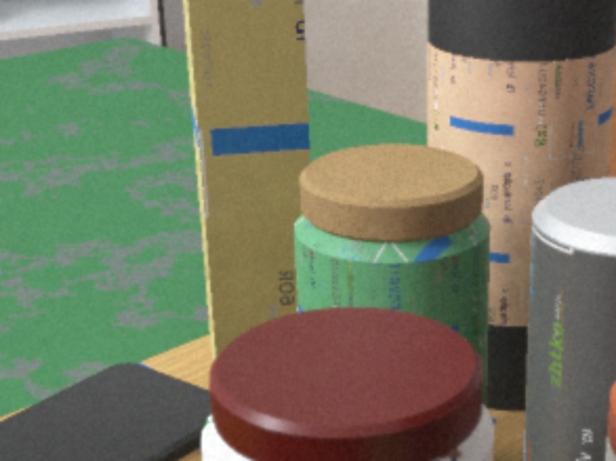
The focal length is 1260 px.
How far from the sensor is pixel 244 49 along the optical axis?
1.647ft

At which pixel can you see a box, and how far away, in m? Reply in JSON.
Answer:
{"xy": [247, 102], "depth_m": 0.510}

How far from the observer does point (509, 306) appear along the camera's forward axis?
1.670 feet

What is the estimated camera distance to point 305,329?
34.1 centimetres

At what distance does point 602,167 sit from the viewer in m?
0.503

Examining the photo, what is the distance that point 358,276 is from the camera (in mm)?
411

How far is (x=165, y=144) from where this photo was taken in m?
0.900
